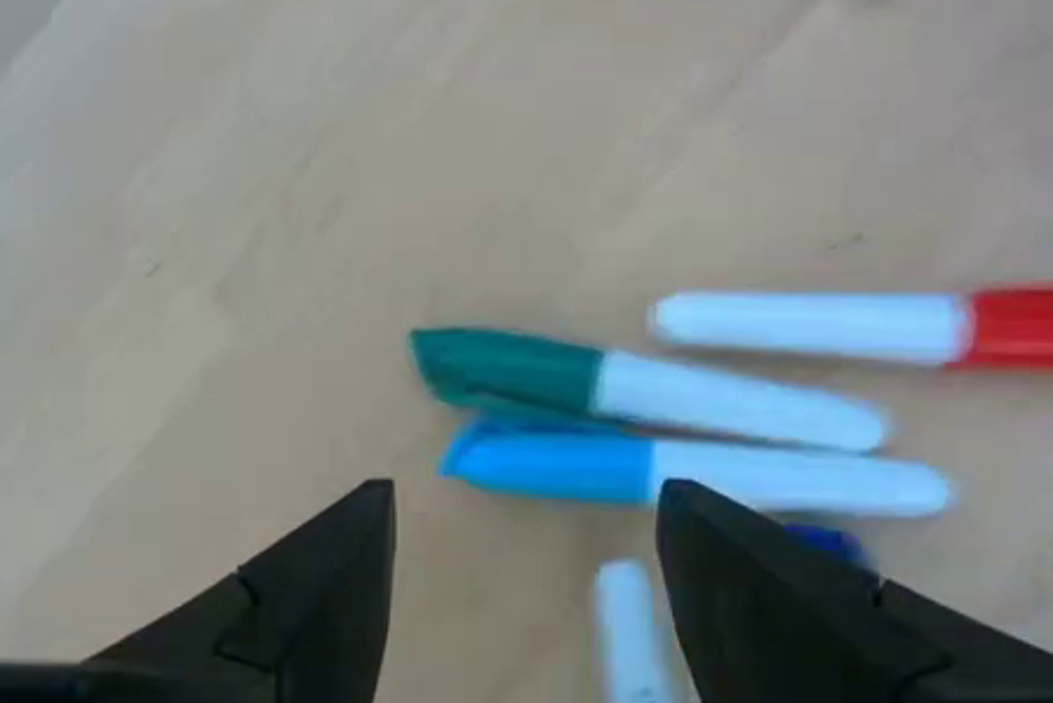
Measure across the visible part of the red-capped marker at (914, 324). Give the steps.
Actual size ≈ 1.2 cm
Opposite edges: (914, 295), (914, 363)
Apparent size = 363 − 295 = 68 px
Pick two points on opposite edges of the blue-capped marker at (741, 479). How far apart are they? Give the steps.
Actual size ≈ 9.0 cm
Opposite edges: (446, 452), (949, 498)
Apparent size = √((949 − 446)² + (498 − 452)²) = 505 px
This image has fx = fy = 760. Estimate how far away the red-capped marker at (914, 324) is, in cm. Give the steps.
Distance = focal length × actual size / apparent size = 760 × 1.2 / 68 = 13.4 cm
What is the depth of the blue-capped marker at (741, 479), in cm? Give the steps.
Distance = focal length × actual size / apparent size = 760 × 9.0 / 505 = 13.5 cm
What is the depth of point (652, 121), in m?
0.154
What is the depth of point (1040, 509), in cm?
13.5
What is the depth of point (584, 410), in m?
0.143
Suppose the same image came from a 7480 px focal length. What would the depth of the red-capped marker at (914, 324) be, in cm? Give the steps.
Distance = focal length × actual size / apparent size = 7480 × 1.2 / 68 = 132.0 cm
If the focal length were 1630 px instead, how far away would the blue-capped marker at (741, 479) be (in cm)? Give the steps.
Distance = focal length × actual size / apparent size = 1630 × 9.0 / 505 = 29.0 cm
